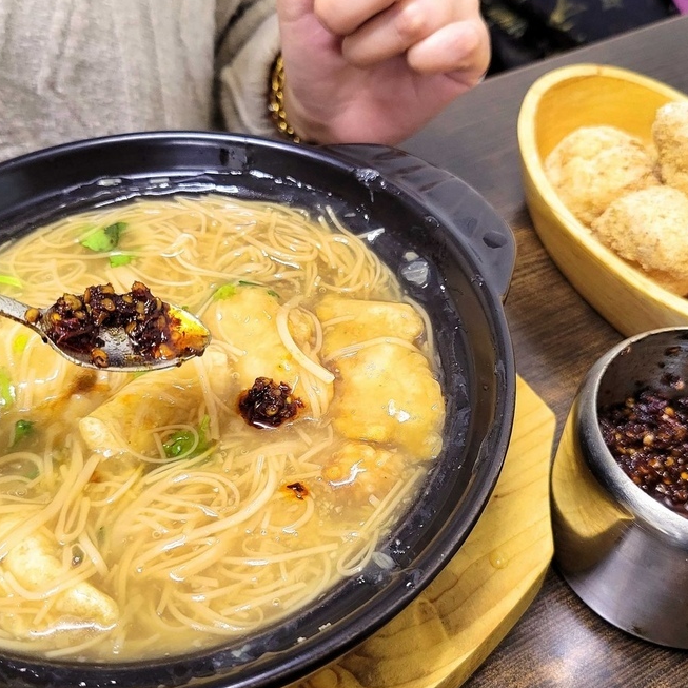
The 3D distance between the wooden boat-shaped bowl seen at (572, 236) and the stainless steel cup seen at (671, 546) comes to 137 mm.
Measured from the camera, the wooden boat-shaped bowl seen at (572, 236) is 340 mm away.
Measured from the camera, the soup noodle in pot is 277 mm away.
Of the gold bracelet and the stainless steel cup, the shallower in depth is the stainless steel cup.
